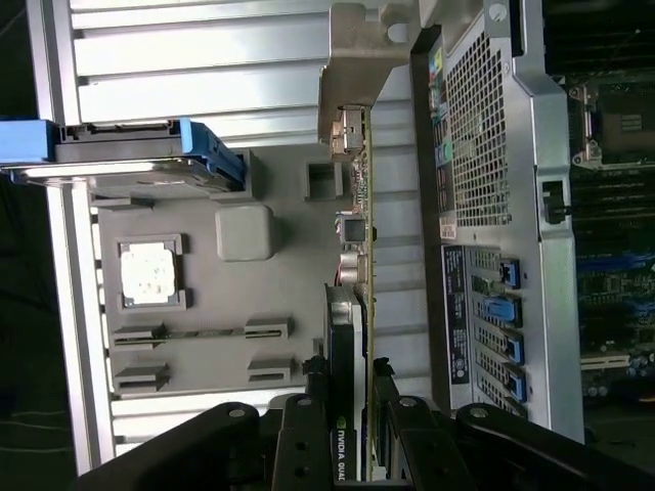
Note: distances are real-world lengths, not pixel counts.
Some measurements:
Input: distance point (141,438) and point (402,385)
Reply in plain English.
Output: The segment joining point (141,438) and point (402,385) has a length of 24.2 cm.
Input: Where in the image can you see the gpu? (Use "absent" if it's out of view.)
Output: (353,328)
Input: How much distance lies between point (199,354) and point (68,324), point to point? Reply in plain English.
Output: Point (199,354) and point (68,324) are 12.4 cm apart.
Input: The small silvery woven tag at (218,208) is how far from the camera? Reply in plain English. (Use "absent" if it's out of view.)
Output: absent
